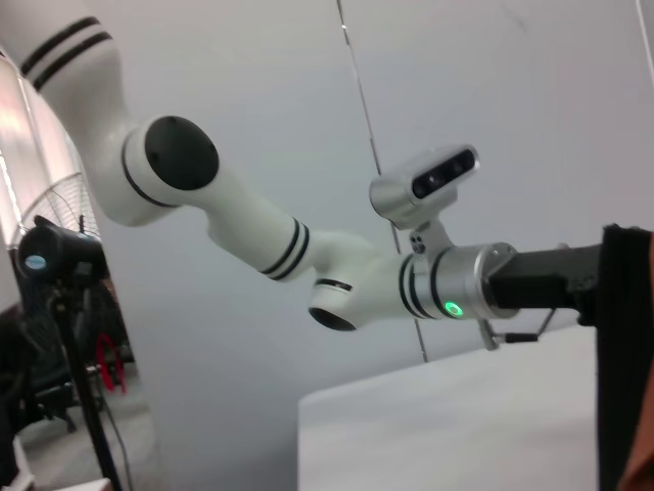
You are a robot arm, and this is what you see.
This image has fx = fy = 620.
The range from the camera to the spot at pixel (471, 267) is 49.1 centimeters.
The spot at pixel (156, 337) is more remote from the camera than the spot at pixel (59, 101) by 41.3 centimeters.
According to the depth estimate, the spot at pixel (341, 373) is 89.3 centimeters from the camera.
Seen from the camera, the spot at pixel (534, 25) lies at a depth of 86.7 centimeters.
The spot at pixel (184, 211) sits 87.0 centimeters from the camera.
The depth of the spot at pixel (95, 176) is 49.5 centimeters.
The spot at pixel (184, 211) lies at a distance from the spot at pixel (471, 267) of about 50.0 centimeters.
